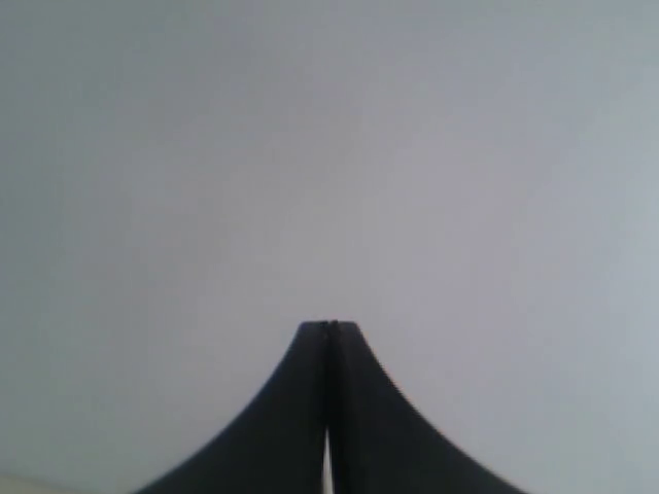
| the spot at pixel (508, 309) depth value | 62 centimeters |
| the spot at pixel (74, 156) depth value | 58 centimeters |
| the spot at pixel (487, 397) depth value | 64 centimeters |
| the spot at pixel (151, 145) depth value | 58 centimeters |
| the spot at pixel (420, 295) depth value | 61 centimeters |
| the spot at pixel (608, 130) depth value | 60 centimeters |
